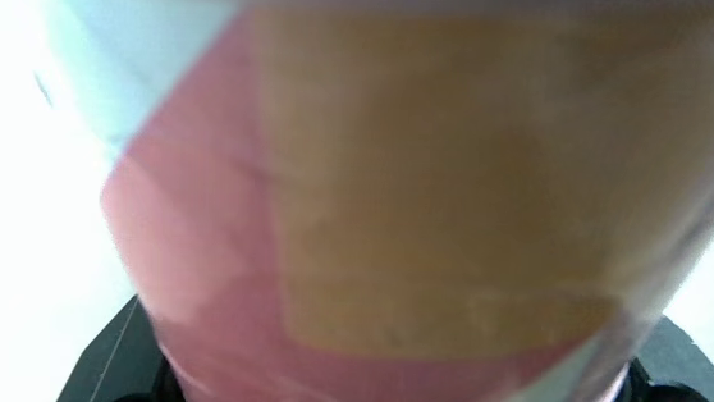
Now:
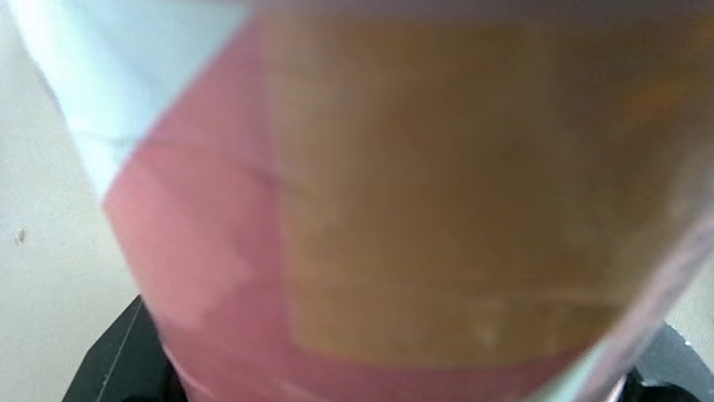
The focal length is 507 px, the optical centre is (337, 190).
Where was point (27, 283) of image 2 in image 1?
hidden
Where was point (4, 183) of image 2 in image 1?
hidden
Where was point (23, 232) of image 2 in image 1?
hidden
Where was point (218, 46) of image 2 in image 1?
moved
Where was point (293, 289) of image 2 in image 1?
moved
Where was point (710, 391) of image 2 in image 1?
on the gripper
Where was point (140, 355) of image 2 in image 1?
on the gripper
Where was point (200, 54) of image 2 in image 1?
moved
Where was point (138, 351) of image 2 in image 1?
on the gripper
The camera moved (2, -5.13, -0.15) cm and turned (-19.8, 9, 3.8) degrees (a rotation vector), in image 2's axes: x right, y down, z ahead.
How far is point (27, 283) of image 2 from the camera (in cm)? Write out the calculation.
In image 1: hidden, so can't triangulate
Depth by eye ≈ 12.8 cm
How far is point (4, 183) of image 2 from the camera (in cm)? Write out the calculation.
In image 1: hidden, so can't triangulate
Depth by eye ≈ 13.8 cm
